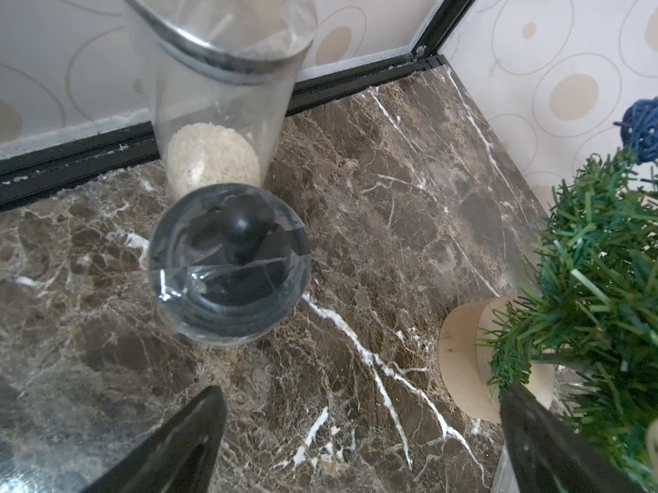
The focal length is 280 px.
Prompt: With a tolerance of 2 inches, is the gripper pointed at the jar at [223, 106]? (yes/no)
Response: No.

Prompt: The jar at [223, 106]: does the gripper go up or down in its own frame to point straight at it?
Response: Up.

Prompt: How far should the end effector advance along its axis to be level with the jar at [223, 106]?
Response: 2.6 inches.

